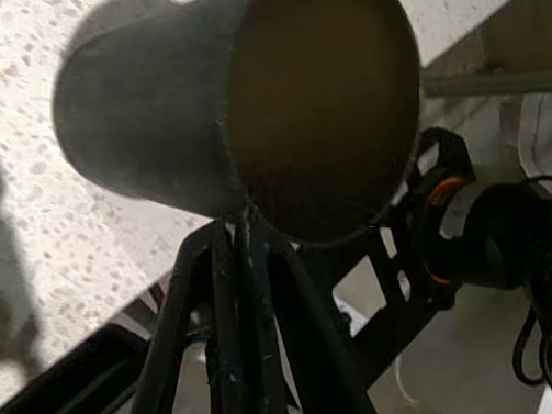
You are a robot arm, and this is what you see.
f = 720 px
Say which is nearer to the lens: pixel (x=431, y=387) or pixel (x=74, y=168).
pixel (x=74, y=168)

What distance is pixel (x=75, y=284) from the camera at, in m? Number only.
0.273

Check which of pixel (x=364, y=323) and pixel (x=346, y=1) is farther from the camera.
pixel (x=364, y=323)

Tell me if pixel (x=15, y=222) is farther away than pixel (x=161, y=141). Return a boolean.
True

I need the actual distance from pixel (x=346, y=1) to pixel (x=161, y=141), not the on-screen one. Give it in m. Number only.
0.064

